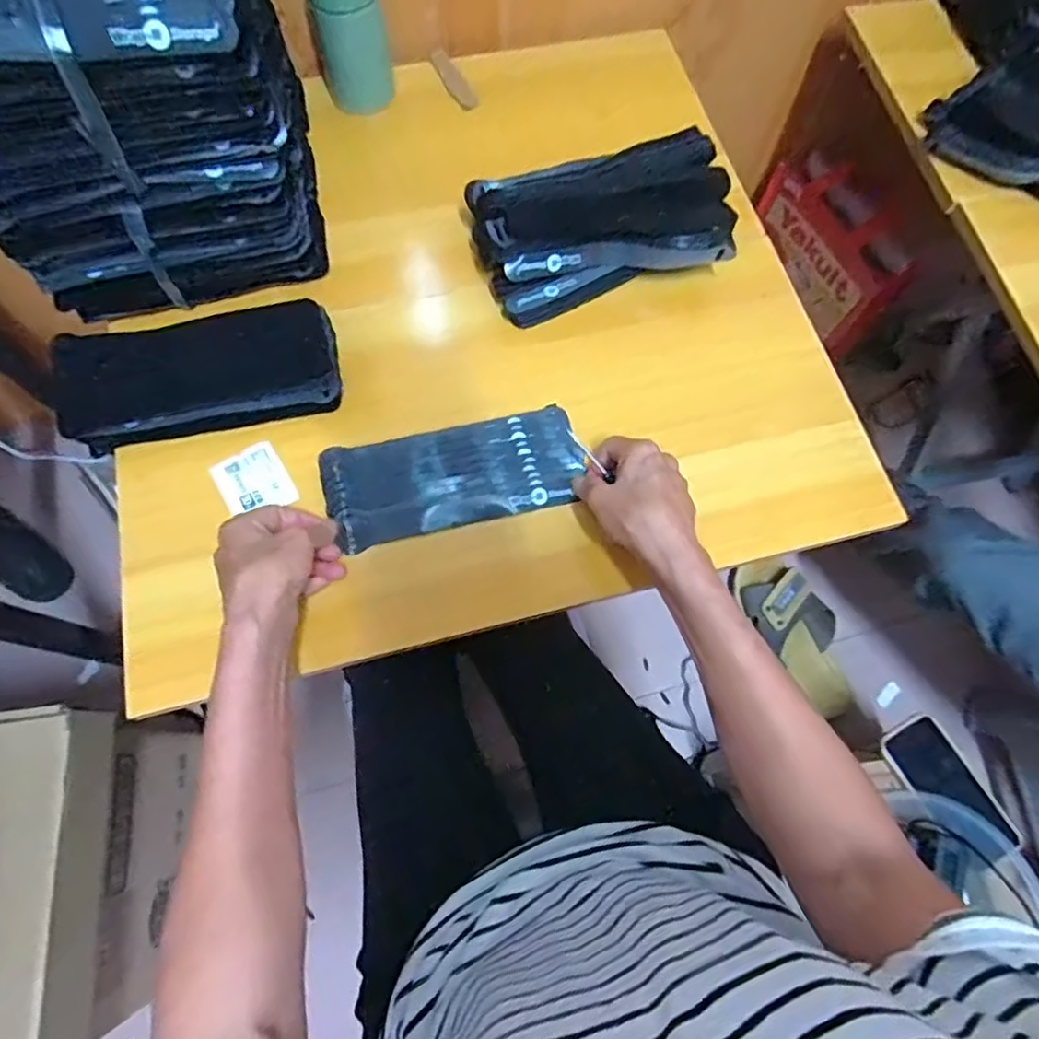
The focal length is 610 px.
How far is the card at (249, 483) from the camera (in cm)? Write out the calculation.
Opposite edges: (222, 500), (286, 467)
Real size ≈ 5.6 cm
Apparent size = √((286 - 222)² + (500 - 467)²) = 72 px
Depth = focal length · real size / apparent size = 610 · 5.6 / 72 = 47.4 cm
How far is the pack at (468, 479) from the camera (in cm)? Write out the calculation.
Opposite edges: (325, 505), (585, 454)
Real size ≈ 21.0 cm
Apparent size = √((585 - 325)² + (505 - 454)²) = 265 px
Depth = focal length · real size / apparent size = 610 · 21.0 / 265 = 48.3 cm
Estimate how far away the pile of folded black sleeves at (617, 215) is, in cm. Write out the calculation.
Opposite edges: (472, 246), (730, 183)
Real size ≈ 23.0 cm
Apparent size = √((730 - 472)² + (246 - 183)²) = 266 px
Depth = focal length · real size / apparent size = 610 · 23.0 / 266 = 52.7 cm
